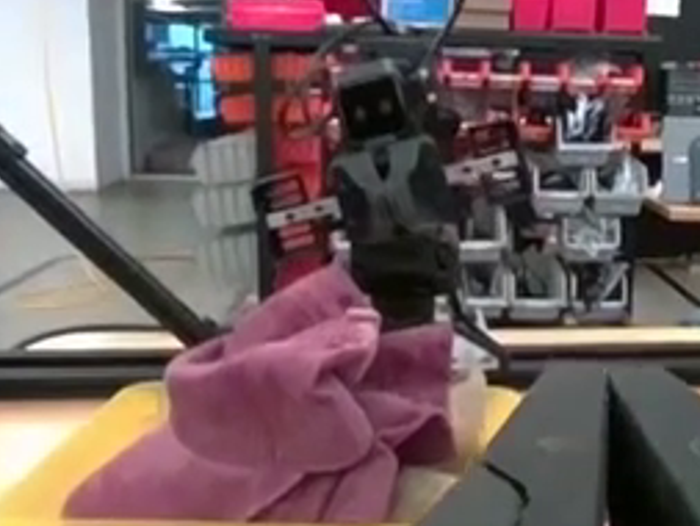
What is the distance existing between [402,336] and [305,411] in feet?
0.332

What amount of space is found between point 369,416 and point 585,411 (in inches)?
14.15

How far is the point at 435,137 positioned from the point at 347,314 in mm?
182

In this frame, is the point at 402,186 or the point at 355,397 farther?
the point at 402,186

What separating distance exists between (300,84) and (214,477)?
2.188 metres

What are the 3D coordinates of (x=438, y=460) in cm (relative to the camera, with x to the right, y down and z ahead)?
(4.5, 9.8, 44.3)

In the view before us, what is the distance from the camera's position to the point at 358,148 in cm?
58.9

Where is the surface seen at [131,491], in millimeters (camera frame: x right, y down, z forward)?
(-101, 108, 452)

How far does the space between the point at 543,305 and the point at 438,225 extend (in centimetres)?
167.8

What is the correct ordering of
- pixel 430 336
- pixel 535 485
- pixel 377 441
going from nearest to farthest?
pixel 535 485 < pixel 377 441 < pixel 430 336

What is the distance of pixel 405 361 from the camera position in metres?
0.485

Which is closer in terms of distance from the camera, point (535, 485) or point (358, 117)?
point (535, 485)

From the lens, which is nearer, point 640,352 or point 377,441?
point 377,441

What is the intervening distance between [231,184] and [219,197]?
5.8cm

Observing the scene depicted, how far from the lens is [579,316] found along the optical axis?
217.8 centimetres

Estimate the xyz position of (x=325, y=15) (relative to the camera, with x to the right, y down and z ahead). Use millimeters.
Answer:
(-63, -709, 2575)

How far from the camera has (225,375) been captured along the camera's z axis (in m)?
0.432

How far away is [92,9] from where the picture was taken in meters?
4.875

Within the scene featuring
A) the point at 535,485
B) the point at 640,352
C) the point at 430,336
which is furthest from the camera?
the point at 640,352

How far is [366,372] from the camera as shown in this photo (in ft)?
1.527

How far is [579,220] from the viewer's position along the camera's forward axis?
2.174 metres

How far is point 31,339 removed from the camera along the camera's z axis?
87.5 centimetres

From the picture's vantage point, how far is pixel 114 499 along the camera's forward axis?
0.452 m
